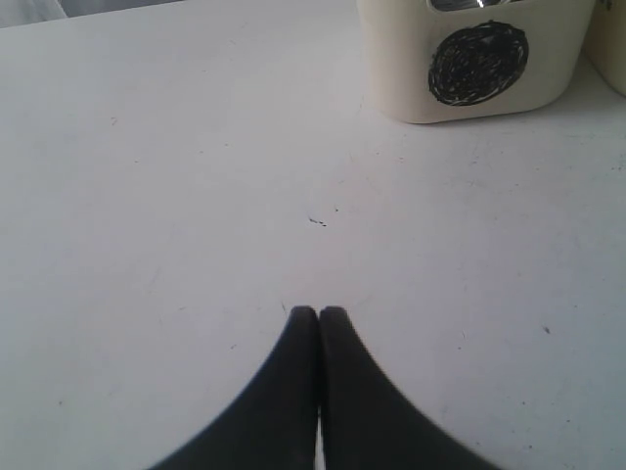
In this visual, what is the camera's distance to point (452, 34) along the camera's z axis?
1.050ft

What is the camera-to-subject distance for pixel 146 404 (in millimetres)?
248

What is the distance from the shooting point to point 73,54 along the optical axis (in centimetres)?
58.9

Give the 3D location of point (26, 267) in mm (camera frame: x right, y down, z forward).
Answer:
(-196, 37, 334)

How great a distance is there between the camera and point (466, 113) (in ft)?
1.20

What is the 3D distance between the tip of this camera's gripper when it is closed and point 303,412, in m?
0.05

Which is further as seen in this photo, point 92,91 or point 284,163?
point 92,91

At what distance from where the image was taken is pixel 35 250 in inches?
13.63

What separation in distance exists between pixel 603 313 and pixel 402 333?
10.2 cm

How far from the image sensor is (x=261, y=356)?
258 millimetres

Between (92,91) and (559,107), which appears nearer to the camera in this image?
(559,107)

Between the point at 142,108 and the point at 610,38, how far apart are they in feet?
1.32

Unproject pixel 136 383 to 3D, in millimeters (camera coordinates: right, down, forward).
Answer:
(-94, 90, 258)

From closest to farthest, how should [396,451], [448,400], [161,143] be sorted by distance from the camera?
1. [396,451]
2. [448,400]
3. [161,143]

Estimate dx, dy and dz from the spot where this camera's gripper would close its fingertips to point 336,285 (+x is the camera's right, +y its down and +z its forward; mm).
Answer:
(13, 11, 165)

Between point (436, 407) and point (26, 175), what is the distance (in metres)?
0.38

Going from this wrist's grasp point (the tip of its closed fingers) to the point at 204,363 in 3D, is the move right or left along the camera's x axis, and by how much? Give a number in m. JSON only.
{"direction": "left", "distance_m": 0.060}

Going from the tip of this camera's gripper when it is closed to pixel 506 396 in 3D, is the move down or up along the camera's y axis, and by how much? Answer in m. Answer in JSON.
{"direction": "down", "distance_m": 0.053}

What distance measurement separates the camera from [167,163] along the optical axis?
40.1cm

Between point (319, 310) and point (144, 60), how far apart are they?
40.7 cm

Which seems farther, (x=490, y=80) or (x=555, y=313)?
(x=490, y=80)

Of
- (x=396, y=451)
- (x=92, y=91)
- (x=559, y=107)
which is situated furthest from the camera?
(x=92, y=91)

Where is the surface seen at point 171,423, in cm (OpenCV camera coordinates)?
(-6.9, 10.3, 23.9)

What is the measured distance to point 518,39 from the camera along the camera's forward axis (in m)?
0.32

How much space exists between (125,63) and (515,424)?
52.0cm

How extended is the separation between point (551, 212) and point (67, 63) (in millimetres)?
544

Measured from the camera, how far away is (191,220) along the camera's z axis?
34.5 cm
